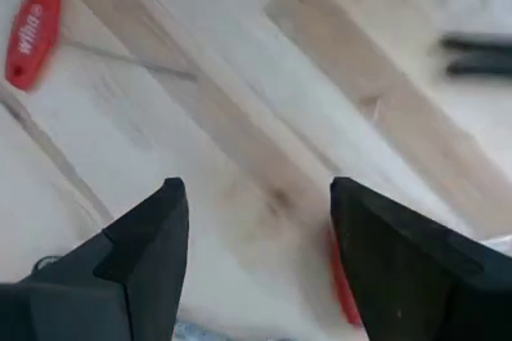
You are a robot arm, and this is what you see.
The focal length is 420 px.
> If you stood in front of the camera looking at it, would the red handle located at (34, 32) be on your left?
no
> Does hugging the left side of the frame give more or less clearance from the red handle than hugging the right side?
less
